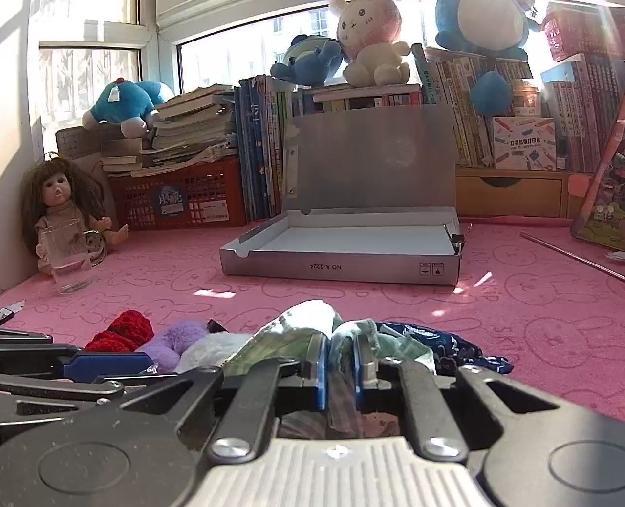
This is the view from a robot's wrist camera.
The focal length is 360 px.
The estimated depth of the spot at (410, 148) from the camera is 23 inches.
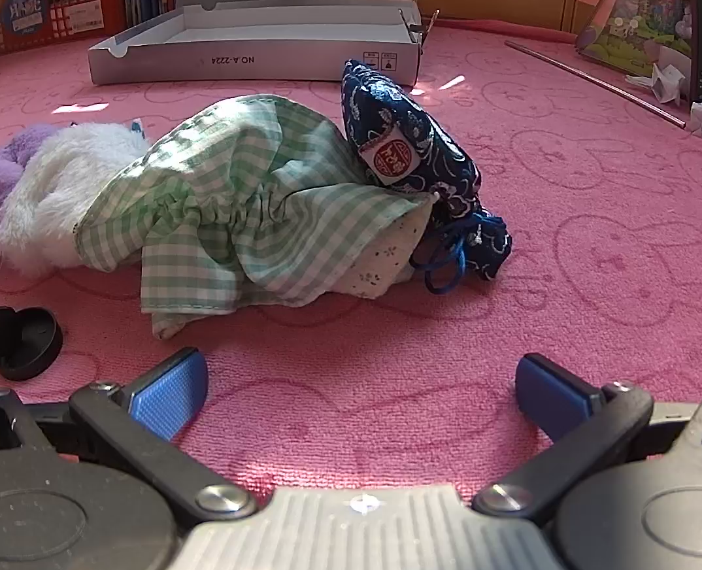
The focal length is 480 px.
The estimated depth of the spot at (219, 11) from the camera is 21 inches.
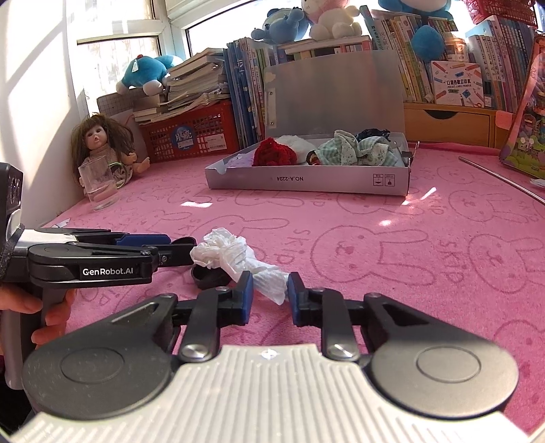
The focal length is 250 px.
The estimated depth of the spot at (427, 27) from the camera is 13 inches.
